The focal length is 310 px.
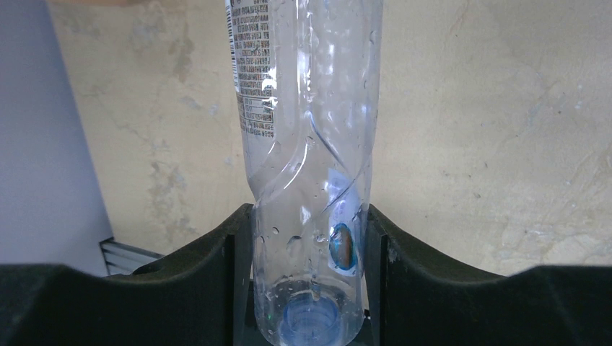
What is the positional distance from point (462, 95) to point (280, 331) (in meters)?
0.239

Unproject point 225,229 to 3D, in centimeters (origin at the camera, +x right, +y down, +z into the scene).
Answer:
(-3.0, 1.8, 10.9)

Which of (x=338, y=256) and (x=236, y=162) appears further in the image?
(x=236, y=162)

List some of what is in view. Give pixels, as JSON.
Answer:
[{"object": "clear bottle", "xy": [310, 130]}]

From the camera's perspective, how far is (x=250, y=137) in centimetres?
12.2

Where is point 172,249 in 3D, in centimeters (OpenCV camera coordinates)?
(-24.3, 12.6, 54.0)

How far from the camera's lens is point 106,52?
46.7cm

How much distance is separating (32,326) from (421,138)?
0.973 ft

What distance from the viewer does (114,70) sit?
471mm

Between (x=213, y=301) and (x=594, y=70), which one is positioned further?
(x=594, y=70)

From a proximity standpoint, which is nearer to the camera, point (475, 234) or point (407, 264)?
point (407, 264)

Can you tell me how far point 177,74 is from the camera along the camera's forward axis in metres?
0.413

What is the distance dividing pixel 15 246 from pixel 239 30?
0.642 m

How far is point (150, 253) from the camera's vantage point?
0.574m

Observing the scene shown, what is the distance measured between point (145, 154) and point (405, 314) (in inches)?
20.17

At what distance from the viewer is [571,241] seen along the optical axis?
0.853ft

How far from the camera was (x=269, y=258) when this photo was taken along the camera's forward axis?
13.0cm

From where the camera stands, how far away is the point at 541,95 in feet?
0.791
